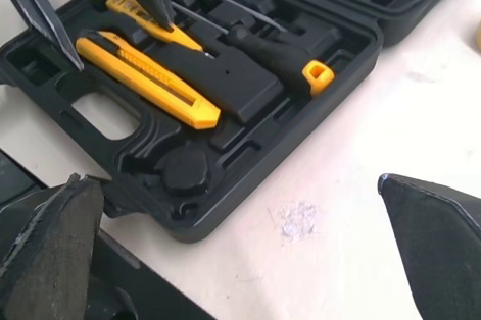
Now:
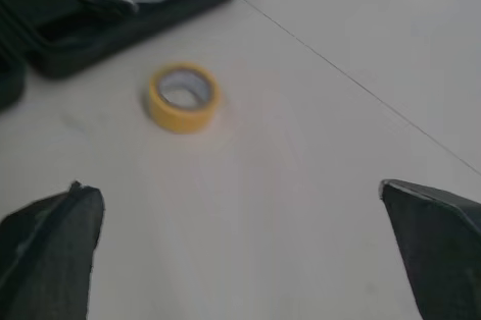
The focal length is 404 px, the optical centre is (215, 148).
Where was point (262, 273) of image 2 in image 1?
out of view
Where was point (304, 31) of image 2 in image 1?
out of view
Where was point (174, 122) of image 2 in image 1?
out of view
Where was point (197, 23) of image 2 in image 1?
out of view
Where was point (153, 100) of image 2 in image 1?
out of view
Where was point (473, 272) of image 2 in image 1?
on the gripper
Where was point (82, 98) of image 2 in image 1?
[418, 56]
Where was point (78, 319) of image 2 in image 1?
on the gripper
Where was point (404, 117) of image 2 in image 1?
out of view
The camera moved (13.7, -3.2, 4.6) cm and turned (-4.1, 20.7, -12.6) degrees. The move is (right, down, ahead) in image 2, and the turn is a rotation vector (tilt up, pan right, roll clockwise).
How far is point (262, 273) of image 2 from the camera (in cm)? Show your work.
In image 1: out of view, so can't triangulate
Estimated depth ≈ 23.9 cm
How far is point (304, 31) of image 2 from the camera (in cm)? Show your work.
In image 1: out of view, so can't triangulate
Estimated depth ≈ 36.3 cm
